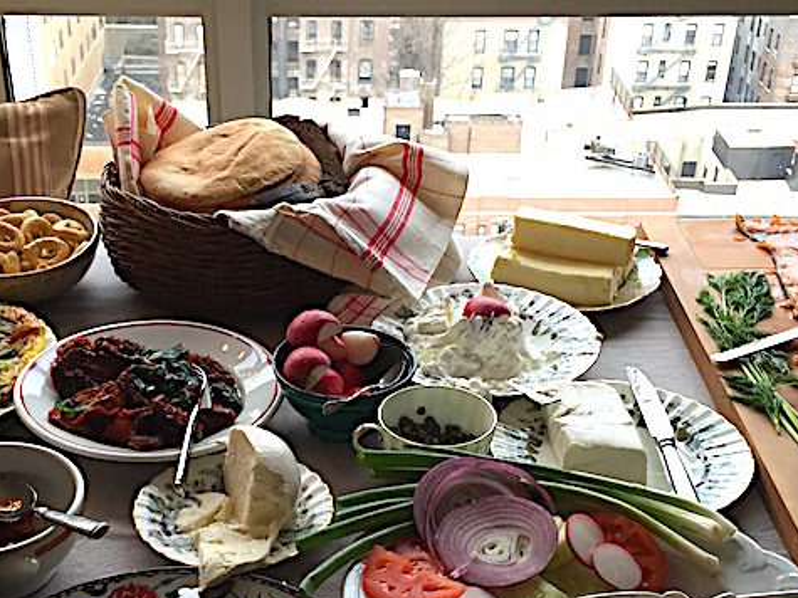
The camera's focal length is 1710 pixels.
Input: how far away is the wicker basket from the camera in this shot
Output: 1.51m
Input: Answer this for the image: the point at (392, 410) closer to the camera than the point at (15, 256)?
Output: yes
Input: Please tell me the depth of the point at (412, 585) as seen from the camera.
Output: 1.11m
